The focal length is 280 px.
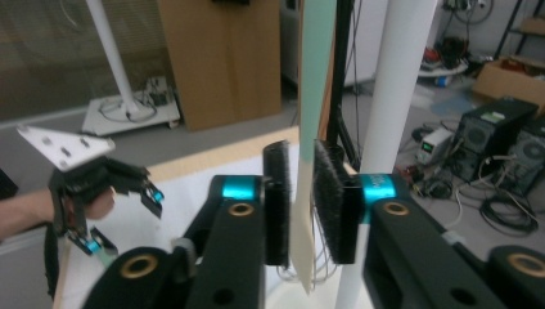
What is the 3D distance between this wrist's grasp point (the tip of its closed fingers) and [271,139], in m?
0.650

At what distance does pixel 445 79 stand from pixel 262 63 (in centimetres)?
173.6

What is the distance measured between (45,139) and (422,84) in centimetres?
283.7

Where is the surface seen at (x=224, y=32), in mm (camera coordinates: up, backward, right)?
(749, -1727, -299)

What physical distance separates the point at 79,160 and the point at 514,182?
179.3 centimetres

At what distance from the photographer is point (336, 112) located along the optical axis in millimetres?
1478

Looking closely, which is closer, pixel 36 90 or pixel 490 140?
pixel 490 140

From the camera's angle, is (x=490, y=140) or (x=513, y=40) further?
(x=513, y=40)

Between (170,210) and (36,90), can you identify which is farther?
(36,90)

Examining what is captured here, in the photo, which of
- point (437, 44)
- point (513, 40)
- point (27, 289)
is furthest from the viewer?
point (437, 44)

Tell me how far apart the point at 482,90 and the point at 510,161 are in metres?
1.117

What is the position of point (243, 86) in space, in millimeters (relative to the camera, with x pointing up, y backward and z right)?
(471, -1973, -205)

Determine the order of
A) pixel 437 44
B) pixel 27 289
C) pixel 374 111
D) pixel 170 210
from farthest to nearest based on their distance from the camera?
pixel 437 44 → pixel 27 289 → pixel 170 210 → pixel 374 111

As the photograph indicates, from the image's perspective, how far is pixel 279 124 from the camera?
2.067m

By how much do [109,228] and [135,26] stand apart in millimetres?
2098

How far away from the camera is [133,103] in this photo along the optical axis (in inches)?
82.56

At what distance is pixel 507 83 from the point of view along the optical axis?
2.034 m

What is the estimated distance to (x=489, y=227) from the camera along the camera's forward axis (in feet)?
4.186

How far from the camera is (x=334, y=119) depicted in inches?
58.66

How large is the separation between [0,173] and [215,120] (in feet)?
3.985

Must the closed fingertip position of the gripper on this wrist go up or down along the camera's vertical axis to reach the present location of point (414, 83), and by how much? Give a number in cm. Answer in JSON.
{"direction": "up", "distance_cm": 4.1}

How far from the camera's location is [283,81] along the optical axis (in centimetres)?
259.6

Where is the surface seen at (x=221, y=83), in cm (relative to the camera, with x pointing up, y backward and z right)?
(47.9, -189.6, -34.5)

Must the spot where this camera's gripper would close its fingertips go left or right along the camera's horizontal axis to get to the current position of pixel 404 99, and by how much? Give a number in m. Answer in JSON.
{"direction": "right", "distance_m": 0.057}

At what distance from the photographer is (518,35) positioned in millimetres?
2419

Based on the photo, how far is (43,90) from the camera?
2.205 m

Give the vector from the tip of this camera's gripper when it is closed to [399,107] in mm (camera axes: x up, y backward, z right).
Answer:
(30, -29, 55)
